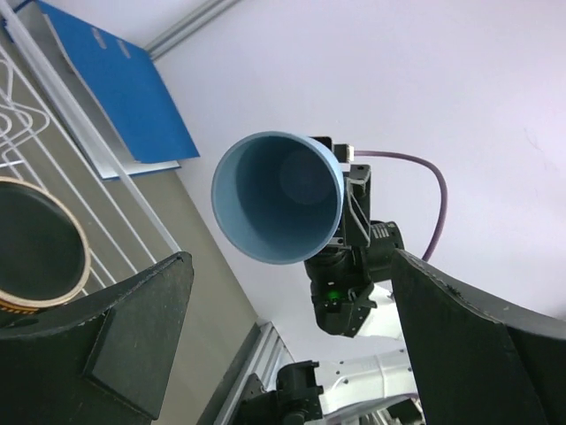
(1) How far is it from the fingertips to the small light-blue cup near (278,181)? Reply in plain English.
Solution: approx 5 inches
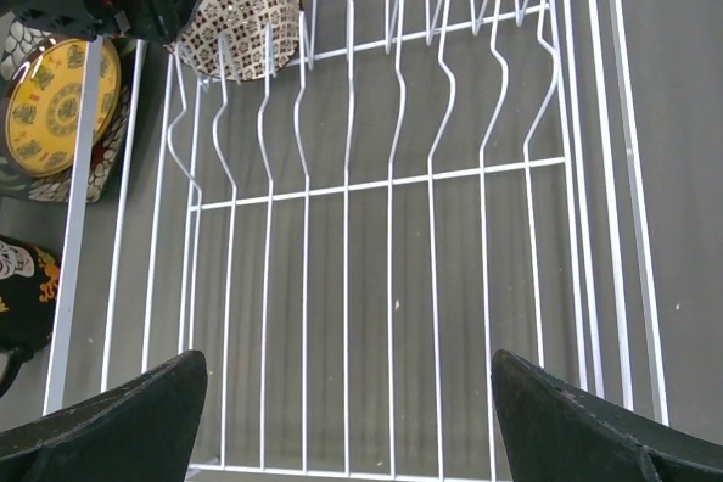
(2) How far is it from the fingertips to the dark mug near (15,274)? Reply in plain English.
Solution: approx 14 inches
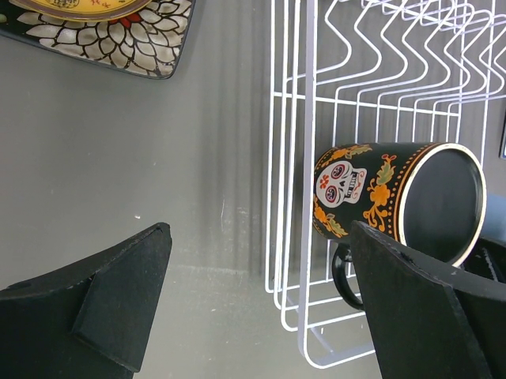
(3) How far is it from the fingertips to the dark mug near (421,193)? Reply in plain English.
Solution: approx 5 inches
